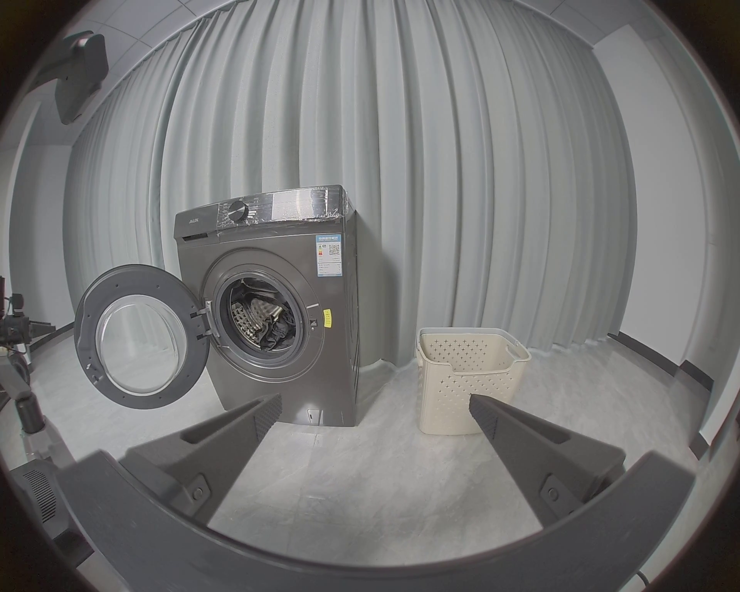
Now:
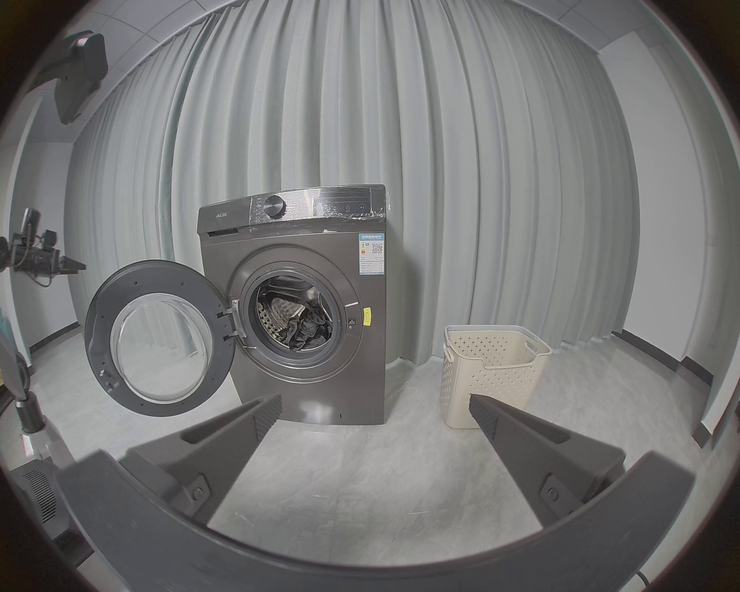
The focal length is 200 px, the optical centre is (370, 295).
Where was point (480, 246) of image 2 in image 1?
[461, 246]
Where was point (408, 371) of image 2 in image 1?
[388, 373]
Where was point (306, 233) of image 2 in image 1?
[267, 236]
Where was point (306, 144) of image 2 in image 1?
[285, 147]
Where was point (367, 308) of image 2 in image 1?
[327, 309]
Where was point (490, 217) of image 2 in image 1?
[472, 216]
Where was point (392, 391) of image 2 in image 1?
[369, 393]
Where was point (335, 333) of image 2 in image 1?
[298, 334]
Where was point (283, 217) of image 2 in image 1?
[246, 222]
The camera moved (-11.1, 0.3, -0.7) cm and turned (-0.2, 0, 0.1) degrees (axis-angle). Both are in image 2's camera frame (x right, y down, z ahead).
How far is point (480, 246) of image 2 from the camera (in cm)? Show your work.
In image 1: (461, 246)
Lens distortion: too large to triangulate
Depth by eye: about 92.5 cm
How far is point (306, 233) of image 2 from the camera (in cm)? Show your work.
In image 1: (267, 236)
Lens distortion: too large to triangulate
Depth by eye: about 50.2 cm
